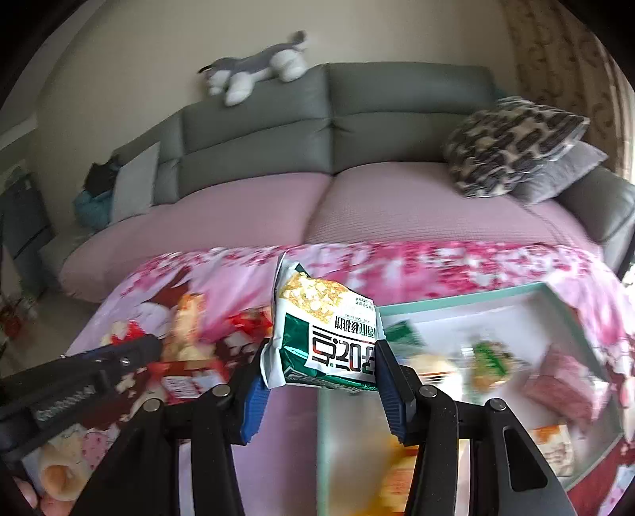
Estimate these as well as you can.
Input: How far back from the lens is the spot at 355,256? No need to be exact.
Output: 370mm
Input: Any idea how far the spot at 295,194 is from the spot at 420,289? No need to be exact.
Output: 524mm
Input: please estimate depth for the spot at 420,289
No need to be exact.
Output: 287mm
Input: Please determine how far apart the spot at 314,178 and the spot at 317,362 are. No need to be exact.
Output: 845mm
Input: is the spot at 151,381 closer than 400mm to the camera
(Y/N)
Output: Y
